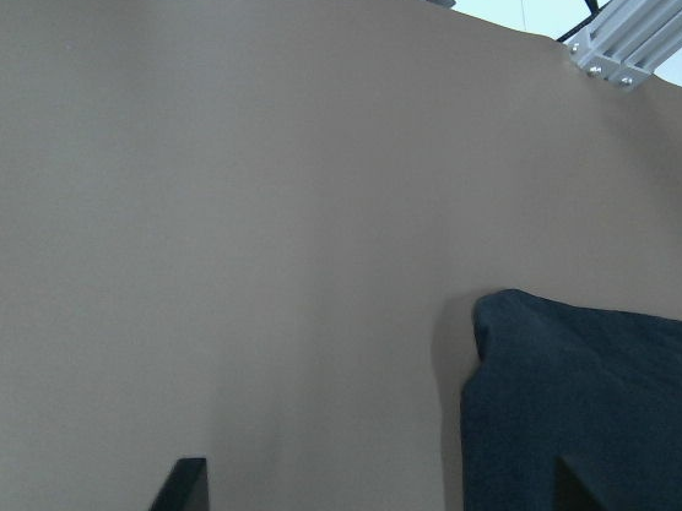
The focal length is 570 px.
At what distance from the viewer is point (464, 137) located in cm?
41.3

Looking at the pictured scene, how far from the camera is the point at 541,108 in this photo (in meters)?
0.453

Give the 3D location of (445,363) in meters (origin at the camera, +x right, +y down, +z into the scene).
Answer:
(0.064, 0.066, 0.346)

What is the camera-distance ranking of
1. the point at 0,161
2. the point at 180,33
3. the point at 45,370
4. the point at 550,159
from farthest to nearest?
the point at 550,159 → the point at 180,33 → the point at 0,161 → the point at 45,370

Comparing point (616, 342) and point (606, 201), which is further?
point (606, 201)

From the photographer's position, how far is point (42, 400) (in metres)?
0.263

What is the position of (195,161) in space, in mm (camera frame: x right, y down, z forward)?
(-86, -56, 334)

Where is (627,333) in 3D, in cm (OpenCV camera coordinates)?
(19.8, 5.4, 39.3)

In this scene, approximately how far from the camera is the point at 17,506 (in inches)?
9.66

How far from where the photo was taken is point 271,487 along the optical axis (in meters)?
0.283

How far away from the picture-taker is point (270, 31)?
38.8cm

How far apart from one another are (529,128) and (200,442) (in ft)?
1.081

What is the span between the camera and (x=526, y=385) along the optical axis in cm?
34.2

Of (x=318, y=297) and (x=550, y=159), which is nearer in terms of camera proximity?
(x=318, y=297)

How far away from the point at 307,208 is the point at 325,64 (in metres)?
0.115

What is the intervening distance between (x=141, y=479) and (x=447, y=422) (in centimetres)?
16.9

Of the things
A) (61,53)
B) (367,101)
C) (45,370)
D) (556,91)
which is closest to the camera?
(45,370)

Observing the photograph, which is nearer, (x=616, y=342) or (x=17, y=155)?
(x=17, y=155)

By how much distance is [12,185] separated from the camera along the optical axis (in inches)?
11.56

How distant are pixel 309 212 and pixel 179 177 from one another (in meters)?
0.079

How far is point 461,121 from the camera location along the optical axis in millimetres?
418

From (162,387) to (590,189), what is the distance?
34.3 cm

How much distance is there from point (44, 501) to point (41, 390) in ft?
0.161
